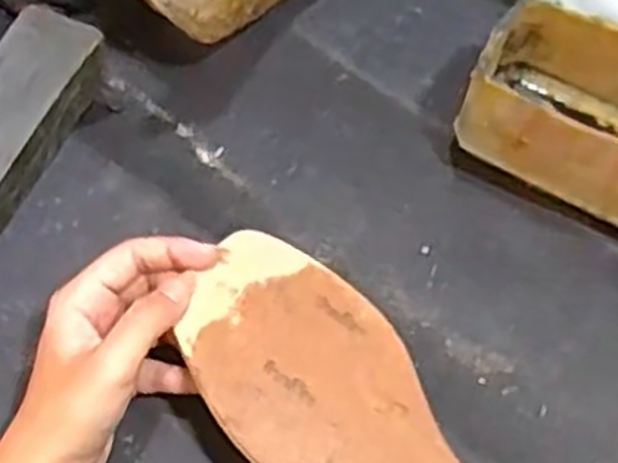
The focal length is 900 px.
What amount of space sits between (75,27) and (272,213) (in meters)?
0.151

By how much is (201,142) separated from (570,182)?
0.210 metres

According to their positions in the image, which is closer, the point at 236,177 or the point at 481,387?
the point at 481,387

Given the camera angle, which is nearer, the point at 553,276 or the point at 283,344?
the point at 283,344

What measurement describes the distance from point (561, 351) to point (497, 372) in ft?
0.109

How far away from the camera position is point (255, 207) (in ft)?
1.720

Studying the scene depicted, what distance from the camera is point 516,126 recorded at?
1.477ft

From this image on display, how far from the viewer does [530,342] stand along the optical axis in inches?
18.99

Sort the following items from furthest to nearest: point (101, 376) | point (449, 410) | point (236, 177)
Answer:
1. point (236, 177)
2. point (449, 410)
3. point (101, 376)

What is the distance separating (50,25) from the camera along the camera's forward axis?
0.490m

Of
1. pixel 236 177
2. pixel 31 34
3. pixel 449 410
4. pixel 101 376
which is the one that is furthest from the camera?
pixel 236 177

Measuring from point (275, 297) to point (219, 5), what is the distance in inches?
7.17

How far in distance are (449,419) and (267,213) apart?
15.8 centimetres

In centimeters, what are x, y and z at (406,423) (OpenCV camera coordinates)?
(4.0, 8.0, 37.8)

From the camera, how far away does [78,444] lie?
0.357 metres

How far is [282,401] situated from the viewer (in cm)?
36.9

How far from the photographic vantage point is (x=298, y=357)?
38.0 cm

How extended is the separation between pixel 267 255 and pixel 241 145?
15.2 cm

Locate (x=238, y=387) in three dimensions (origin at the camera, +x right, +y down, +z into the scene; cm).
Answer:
(-2.9, 6.4, 36.9)

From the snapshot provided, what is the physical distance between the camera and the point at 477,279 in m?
0.496

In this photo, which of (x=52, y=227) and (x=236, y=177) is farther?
(x=236, y=177)

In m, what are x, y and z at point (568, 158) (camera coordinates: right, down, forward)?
(0.121, -0.034, 0.449)

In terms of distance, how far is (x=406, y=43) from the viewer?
0.538 metres
